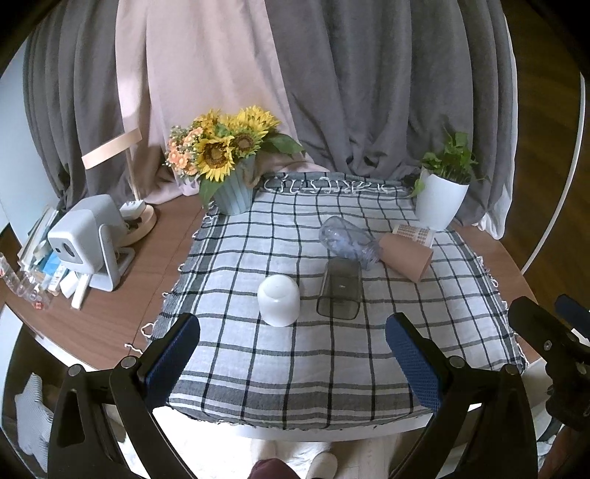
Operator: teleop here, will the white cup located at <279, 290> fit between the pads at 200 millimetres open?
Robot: Yes.
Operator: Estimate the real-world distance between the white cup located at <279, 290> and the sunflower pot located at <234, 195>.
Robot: 321 millimetres.
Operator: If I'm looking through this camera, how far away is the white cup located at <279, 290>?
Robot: 329 millimetres.
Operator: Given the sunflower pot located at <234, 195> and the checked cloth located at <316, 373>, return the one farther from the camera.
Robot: The sunflower pot.
